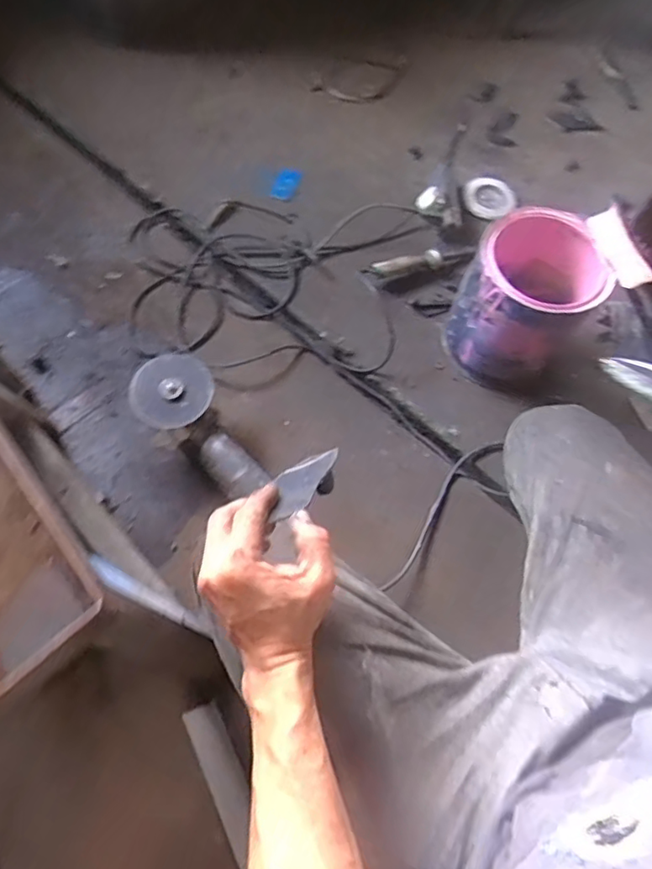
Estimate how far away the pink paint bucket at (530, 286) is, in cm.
79.3
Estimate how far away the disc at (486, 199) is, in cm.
100.9
